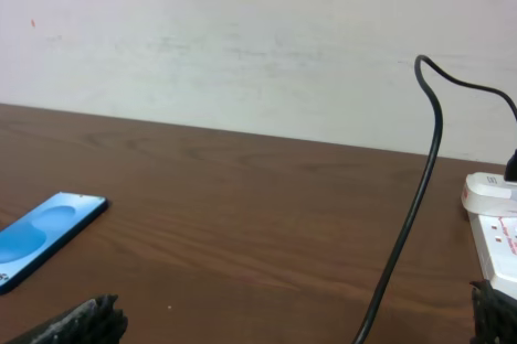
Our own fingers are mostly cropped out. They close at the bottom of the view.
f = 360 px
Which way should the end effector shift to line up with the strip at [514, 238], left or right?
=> Right, I think.
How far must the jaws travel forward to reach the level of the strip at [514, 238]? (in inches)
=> 9.3 inches in the pointing direction.
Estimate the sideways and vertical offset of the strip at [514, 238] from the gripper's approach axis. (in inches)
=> Go 8.8 inches to the right and 4.5 inches down.
